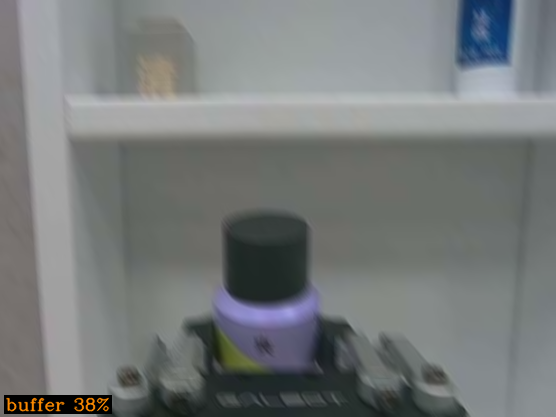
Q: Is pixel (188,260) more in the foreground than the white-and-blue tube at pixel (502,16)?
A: No
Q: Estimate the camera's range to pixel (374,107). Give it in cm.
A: 20.6 cm
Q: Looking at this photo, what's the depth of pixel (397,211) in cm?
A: 31.3 cm
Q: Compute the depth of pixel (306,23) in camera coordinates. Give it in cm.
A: 29.1 cm
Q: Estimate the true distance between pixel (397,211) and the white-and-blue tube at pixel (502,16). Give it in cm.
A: 12.6 cm
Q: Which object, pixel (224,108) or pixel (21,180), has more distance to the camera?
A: Pixel (21,180)
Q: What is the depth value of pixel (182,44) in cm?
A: 23.1 cm
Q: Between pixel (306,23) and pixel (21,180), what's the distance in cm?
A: 21.5 cm
